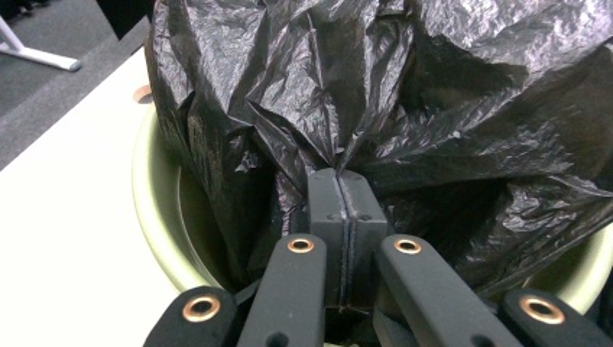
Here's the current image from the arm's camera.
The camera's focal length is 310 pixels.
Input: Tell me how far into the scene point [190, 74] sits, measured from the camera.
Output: 132 millimeters
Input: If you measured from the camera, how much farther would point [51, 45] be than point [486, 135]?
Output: 1613 millimeters
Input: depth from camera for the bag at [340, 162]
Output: 108 millimeters
